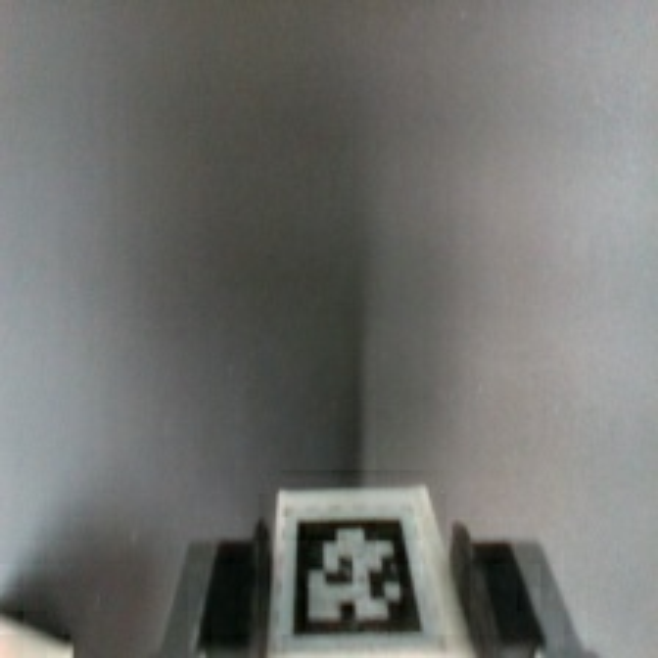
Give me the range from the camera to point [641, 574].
Approximately 12.2 centimetres.
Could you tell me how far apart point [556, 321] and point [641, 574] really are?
Approximately 4.8 centimetres.
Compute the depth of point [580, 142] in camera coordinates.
Approximately 10.4 centimetres.
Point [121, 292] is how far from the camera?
Approximately 10.2 centimetres.
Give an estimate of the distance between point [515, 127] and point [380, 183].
Approximately 3.1 centimetres.
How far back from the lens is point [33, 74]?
Approximately 9.5 centimetres.
